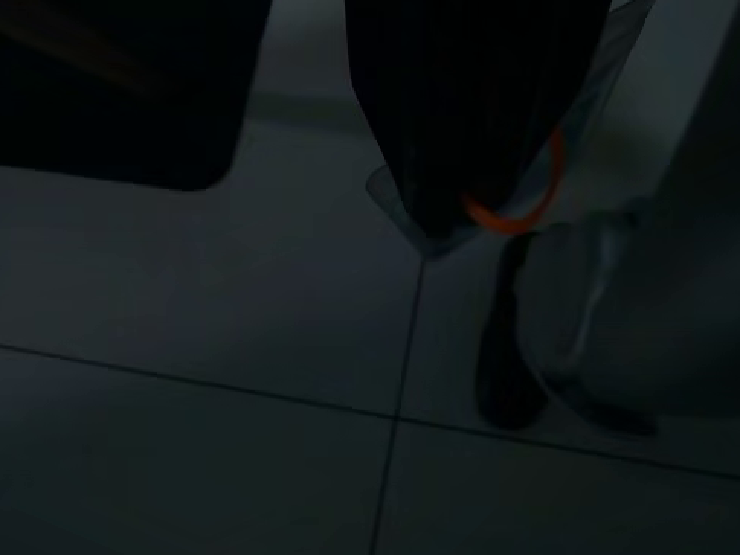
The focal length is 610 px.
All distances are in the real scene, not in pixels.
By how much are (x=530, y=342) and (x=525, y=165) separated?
0.857 ft

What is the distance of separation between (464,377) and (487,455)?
0.073m

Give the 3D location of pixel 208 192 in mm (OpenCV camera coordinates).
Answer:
(-164, -85, 625)

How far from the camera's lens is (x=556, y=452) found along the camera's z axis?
1.750 feet

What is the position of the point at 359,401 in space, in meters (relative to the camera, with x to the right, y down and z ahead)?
(-0.010, 0.117, 0.565)

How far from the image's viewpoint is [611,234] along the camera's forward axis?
22.8 centimetres

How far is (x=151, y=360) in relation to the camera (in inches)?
23.57

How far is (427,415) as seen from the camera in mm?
553

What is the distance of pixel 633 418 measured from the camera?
26.0cm

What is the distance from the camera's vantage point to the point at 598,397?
9.38 inches

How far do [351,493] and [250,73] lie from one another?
17.15 inches

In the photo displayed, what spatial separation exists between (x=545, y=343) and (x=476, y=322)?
301 millimetres

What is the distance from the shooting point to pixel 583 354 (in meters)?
0.230

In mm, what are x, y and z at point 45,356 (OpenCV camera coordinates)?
(-327, 80, 619)

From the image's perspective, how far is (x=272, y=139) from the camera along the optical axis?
24.46 inches

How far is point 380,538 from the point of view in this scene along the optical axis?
536mm
